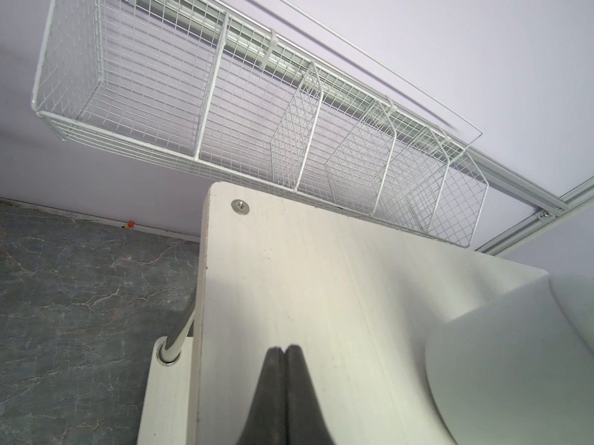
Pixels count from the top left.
Looking through the camera, the white canister near (534, 366) is about 11 cm away.
Of the surface at (420, 81) and the surface at (334, 285), the more distant from the viewpoint is the surface at (420, 81).
The camera sees the surface at (113, 200) at a depth of 45 cm.
The straight-line distance between the surface at (334, 285) and the white canister near (534, 366) is 9 cm.
Seen from the camera, of the surface at (230, 33) and the surface at (166, 333) the further one is the surface at (166, 333).
